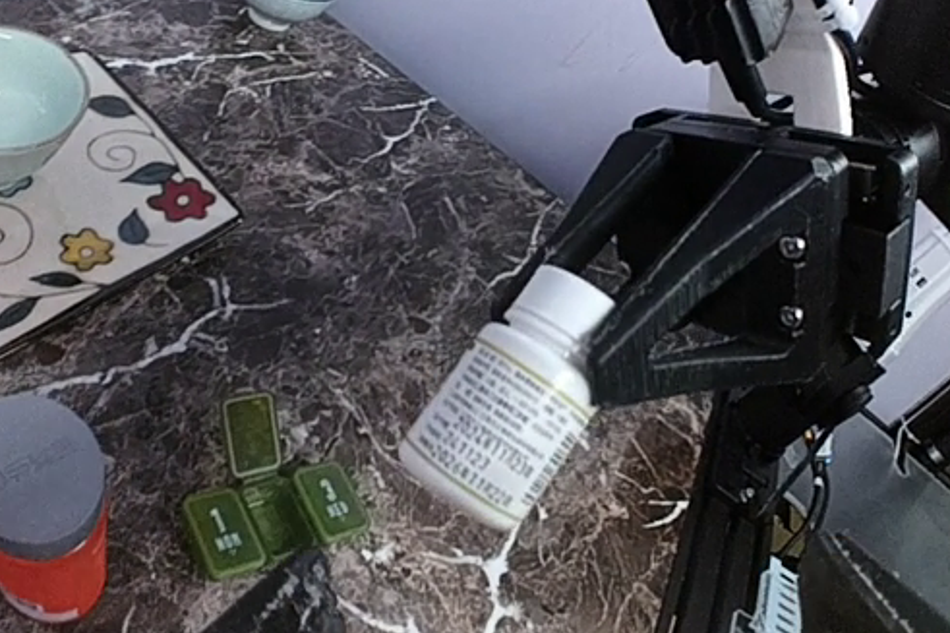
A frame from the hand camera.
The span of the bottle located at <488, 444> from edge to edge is 31mm.
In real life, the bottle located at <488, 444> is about 57mm long.
